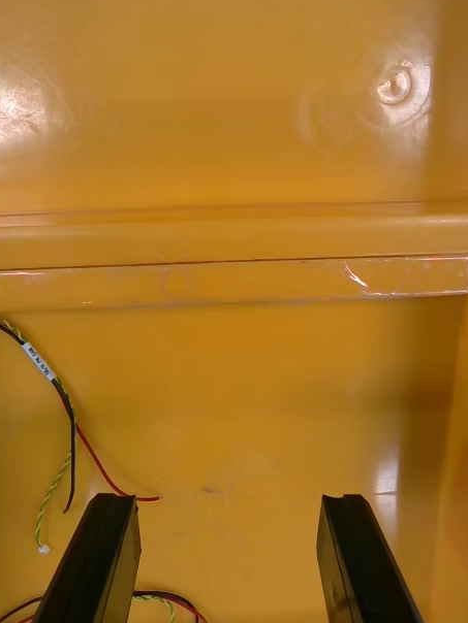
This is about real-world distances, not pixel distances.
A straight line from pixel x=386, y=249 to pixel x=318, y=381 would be 10.3 cm long.
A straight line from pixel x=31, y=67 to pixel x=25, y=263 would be 10.6 cm long.
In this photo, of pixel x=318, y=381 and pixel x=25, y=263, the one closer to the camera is pixel x=25, y=263.
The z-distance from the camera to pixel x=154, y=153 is 19.8 cm.
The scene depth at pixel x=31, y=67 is 18.6 cm.
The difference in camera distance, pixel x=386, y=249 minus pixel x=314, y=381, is -8.2 cm.
